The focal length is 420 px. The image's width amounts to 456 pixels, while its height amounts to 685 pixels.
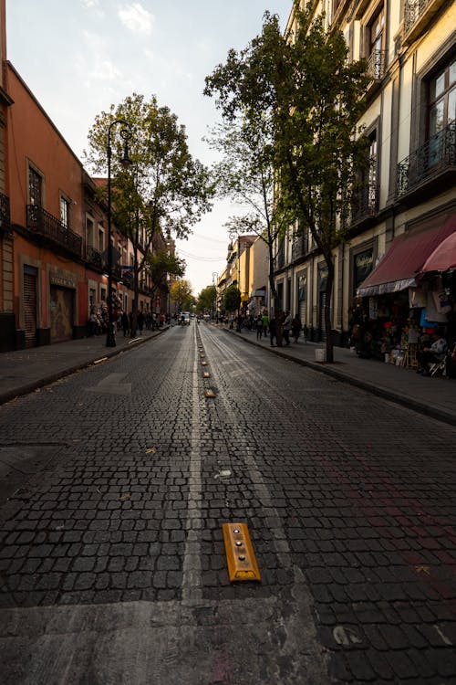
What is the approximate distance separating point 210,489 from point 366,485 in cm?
146

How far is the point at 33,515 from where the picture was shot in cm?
323

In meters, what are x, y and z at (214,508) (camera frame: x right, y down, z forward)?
(-0.11, 1.32, 3.38)

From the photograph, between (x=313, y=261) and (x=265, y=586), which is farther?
(x=313, y=261)

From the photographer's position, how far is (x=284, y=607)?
7.29 ft

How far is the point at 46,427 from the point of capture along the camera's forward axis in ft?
18.9

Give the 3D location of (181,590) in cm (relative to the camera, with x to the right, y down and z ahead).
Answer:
(-26, 138, 236)

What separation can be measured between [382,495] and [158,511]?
6.40 ft

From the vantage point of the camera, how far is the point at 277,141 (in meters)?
13.8

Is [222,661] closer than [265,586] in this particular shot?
Yes

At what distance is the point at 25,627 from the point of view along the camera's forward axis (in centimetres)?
206

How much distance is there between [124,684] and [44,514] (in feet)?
5.87

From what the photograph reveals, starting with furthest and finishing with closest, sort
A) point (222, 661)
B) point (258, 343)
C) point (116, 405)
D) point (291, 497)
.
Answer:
point (258, 343)
point (116, 405)
point (291, 497)
point (222, 661)

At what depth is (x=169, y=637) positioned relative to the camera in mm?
2012

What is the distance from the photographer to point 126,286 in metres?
41.2

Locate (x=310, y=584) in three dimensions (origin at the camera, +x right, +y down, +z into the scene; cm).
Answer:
(48, 139, 244)

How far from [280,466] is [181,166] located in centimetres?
2432

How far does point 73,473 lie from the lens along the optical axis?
13.5 ft

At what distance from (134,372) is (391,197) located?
11255 millimetres

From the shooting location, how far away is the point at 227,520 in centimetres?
318

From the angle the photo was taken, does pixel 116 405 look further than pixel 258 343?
No

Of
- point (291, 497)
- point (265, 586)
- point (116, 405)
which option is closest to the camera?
point (265, 586)

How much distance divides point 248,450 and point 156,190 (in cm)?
2383
